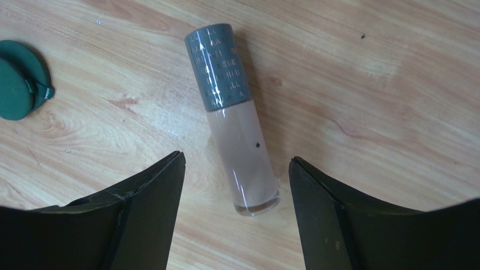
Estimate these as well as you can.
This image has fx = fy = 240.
The arm's lateral step to align the jaws with the green compact is 0.155 metres left.
The distance from the fingertips to the beige foundation tube is 0.010 metres.
Moving straight along its axis, the tool tip reaches the level of the green compact after 0.056 metres.
